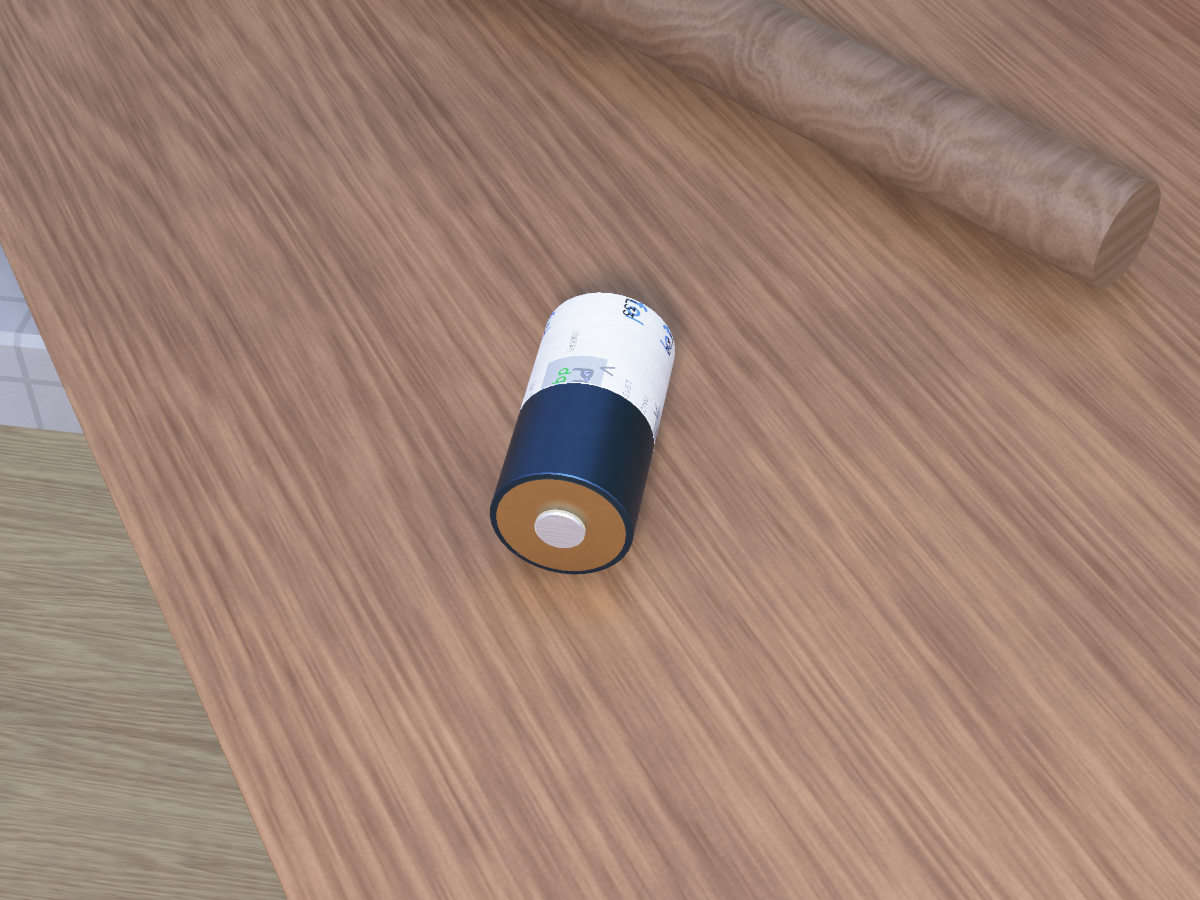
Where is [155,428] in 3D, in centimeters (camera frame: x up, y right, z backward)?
(0.4, -8.8, -36.1)

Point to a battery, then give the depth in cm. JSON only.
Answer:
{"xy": [585, 435], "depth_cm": 32.3}

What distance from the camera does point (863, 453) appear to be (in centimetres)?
35.7

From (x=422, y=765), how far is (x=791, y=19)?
8.08 inches

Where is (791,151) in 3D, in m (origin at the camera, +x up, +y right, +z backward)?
(0.070, 0.045, -0.428)

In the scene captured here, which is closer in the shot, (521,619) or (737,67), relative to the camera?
(521,619)

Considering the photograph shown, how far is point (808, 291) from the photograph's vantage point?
15.43 inches

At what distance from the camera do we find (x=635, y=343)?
34.3 centimetres

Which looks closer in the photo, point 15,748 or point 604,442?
point 604,442

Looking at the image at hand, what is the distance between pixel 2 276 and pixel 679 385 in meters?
0.150

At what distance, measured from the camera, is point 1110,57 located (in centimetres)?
45.7

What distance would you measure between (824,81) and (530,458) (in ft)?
0.451

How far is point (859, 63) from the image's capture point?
409mm

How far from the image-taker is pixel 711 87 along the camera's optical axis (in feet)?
1.434

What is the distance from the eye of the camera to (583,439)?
32.3 cm

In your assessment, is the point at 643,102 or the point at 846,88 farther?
the point at 643,102

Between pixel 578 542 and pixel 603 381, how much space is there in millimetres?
30

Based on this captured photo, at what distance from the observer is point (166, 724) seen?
1213mm
